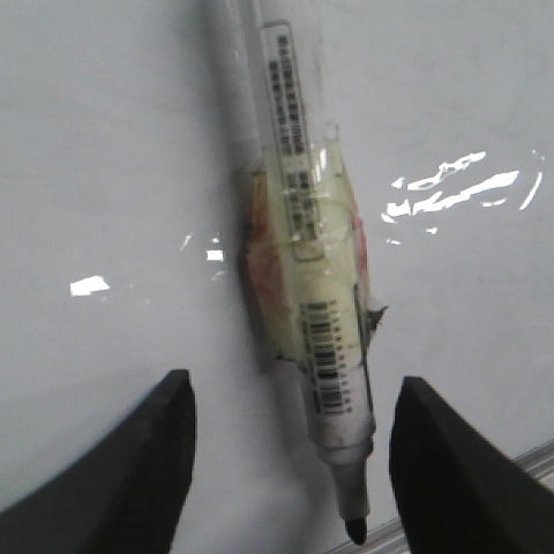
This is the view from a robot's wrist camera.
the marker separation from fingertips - 34 mm
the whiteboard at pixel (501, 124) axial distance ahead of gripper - 69 mm
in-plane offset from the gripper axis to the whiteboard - 60 mm right, then 49 mm up
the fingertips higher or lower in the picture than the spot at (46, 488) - higher
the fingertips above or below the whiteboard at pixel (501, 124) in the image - below
